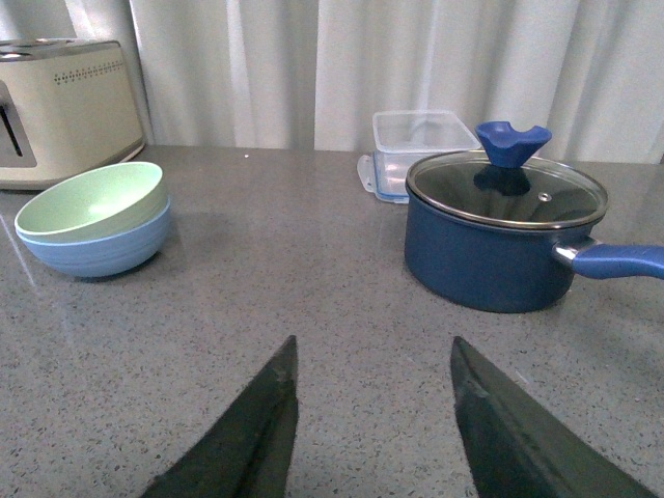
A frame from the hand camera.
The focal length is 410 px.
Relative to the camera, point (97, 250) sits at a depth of 0.351 metres.
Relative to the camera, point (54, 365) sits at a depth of 0.301 metres.
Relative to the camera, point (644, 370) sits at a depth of 0.296 metres.
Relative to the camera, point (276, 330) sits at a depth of 0.333 metres.
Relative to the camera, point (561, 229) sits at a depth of 0.300 metres.
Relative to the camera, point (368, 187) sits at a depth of 0.581 metres.
